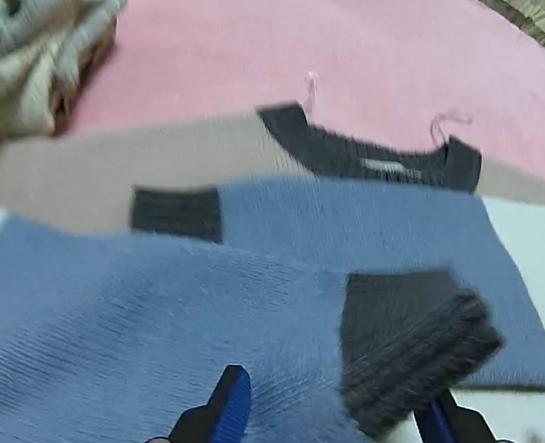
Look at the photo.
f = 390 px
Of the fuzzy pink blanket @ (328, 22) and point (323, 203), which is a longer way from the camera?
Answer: The more distant is the fuzzy pink blanket @ (328, 22).
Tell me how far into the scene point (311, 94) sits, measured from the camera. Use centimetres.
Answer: Point (311, 94) sits about 30.3 cm away.
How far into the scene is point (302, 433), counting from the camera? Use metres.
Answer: Its depth is about 0.113 m.
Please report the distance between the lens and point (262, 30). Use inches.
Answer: Approximately 15.1 in.
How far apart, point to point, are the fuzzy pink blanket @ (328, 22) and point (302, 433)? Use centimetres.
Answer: roughly 45.2 cm
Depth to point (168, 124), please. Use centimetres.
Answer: Depth: 22.9 cm.
